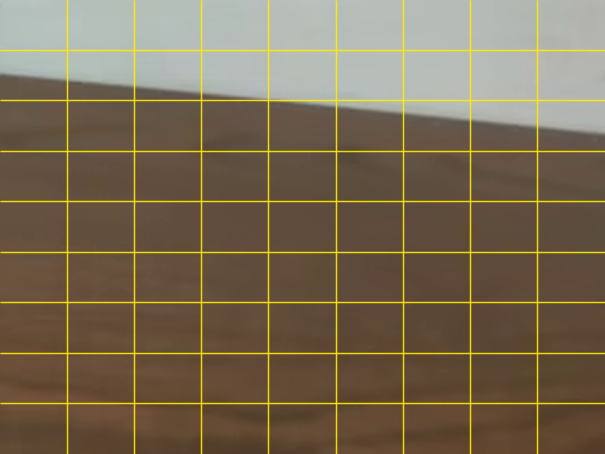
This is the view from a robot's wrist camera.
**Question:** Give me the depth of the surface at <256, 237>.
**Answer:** It's roughly 444 mm from the lens.

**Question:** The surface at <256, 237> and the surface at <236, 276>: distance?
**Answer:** About 39 mm, straight-line.

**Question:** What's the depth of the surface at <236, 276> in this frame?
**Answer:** About 412 mm from the camera.

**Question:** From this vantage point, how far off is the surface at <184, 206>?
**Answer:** Maybe 460 mm.

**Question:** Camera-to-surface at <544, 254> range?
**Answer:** Its depth is about 477 mm.

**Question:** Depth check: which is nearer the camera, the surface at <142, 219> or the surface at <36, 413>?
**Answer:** Looks like the surface at <36, 413>.

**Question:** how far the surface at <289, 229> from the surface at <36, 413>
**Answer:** Close to 189 mm.

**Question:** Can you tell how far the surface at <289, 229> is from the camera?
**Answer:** About 457 mm.

